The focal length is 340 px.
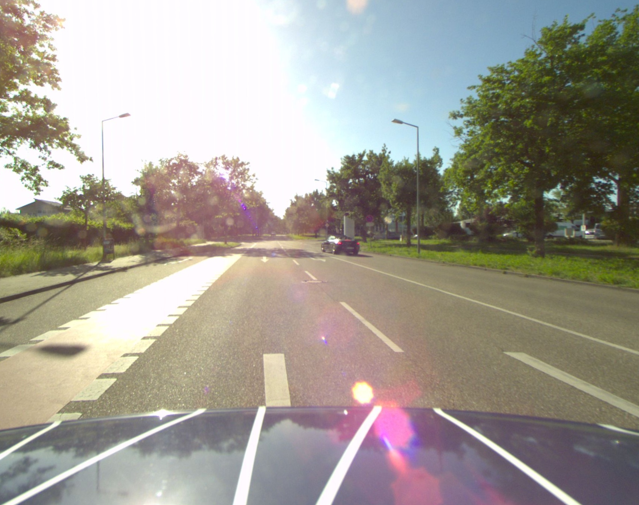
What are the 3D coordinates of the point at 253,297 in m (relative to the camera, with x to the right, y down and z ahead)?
(-1.79, 1.15, 8.74)

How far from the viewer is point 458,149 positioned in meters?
20.2

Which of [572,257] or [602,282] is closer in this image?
[602,282]

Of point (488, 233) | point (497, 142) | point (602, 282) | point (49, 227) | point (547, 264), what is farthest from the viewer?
point (488, 233)

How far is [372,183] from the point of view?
37.2m

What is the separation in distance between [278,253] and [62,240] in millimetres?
15865

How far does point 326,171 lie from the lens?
40.4m

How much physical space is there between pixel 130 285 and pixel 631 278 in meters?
15.6

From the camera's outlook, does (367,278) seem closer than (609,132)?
Yes

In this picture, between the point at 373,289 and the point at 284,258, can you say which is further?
the point at 284,258

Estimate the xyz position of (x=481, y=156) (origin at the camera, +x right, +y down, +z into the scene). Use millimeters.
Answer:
(6218, -3819, 14665)

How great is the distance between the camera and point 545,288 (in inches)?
471

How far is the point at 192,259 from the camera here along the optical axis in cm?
2096

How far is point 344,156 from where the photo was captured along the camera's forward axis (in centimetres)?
4002

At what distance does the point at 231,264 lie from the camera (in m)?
17.3

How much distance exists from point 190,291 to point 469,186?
47.9 feet

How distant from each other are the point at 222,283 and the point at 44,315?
5.06m

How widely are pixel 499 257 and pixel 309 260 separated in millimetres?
9789

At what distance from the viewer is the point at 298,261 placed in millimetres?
18859

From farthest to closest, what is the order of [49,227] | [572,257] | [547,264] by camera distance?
[49,227], [572,257], [547,264]

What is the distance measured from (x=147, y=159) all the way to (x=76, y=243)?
12.1 metres

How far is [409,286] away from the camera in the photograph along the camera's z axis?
11012 millimetres

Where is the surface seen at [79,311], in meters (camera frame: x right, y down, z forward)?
(-5.53, 1.38, 7.10)
